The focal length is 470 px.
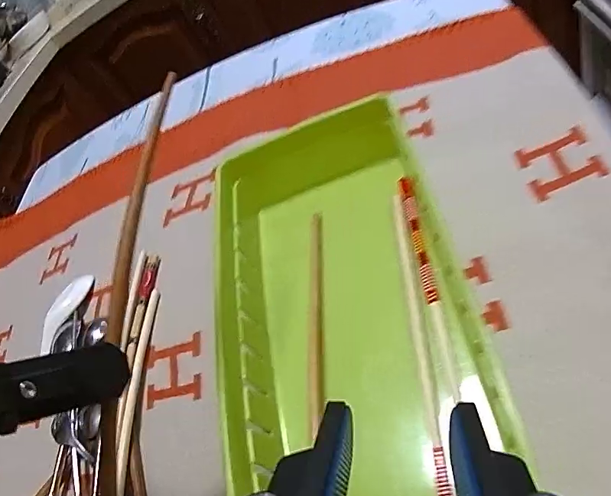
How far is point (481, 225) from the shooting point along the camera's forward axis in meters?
0.25

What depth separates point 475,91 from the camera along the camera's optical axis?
0.31 meters

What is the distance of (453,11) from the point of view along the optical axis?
0.41 metres

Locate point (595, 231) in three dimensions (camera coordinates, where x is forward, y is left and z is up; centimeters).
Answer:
(20.9, -14.9, 1.2)

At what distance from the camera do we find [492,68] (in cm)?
31.8

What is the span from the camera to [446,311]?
0.22 meters

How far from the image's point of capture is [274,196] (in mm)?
320

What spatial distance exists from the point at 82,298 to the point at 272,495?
331 mm

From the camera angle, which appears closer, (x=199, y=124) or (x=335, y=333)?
(x=335, y=333)

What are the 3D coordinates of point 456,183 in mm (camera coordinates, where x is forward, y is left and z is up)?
(270, -90, 40)

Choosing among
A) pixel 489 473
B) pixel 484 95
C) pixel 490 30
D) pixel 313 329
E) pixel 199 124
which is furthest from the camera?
pixel 199 124

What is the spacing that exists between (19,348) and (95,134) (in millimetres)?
317

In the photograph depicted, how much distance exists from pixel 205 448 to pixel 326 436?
0.17m

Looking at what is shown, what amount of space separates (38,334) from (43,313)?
0.071ft

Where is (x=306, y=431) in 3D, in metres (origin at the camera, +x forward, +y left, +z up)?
(0.220, 0.002, -0.090)

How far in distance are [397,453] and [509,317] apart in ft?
0.28

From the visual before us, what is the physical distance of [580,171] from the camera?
0.763 ft

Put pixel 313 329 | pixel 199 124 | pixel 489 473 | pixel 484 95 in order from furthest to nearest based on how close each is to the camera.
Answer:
pixel 199 124, pixel 484 95, pixel 313 329, pixel 489 473

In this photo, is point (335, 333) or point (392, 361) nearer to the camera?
point (392, 361)

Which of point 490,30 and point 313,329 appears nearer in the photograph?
point 313,329

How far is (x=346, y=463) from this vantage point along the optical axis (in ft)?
0.34

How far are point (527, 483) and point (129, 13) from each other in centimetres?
103.9

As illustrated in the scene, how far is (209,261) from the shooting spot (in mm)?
323
